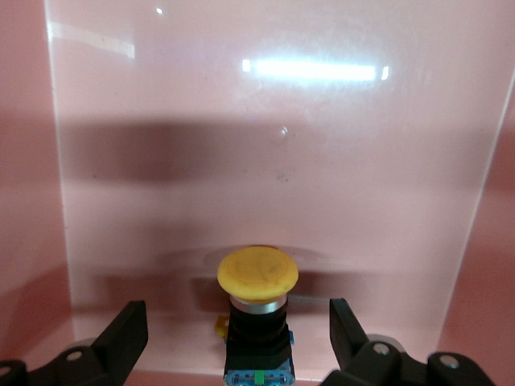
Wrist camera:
Q1. width of the button located at (x=258, y=278)? (Unit: centimeters) Leave out the unit.
A1. 3.7

Q2. I'd like the distance from the camera to the button located at (x=258, y=278). (Unit: centimeters) Leave out the unit.
A2. 14.1

